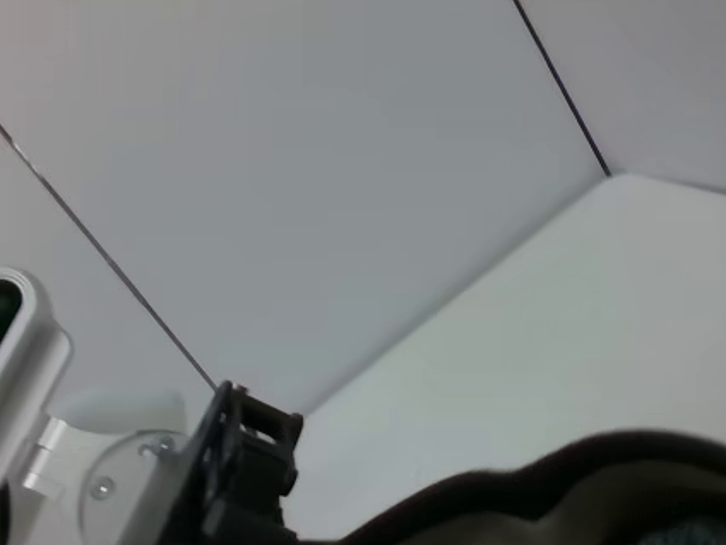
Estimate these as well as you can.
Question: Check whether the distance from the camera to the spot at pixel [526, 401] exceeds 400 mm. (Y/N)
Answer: Y.

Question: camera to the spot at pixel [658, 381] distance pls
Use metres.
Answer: Roughly 0.666 m.

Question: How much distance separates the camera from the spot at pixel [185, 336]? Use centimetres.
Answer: 84.9 cm or so.

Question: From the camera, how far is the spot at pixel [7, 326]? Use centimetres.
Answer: Maybe 37.0 cm.

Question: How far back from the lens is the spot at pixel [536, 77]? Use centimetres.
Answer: That's 89.3 cm.

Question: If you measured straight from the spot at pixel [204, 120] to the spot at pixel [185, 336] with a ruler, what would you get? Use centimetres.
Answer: roughly 17.5 cm

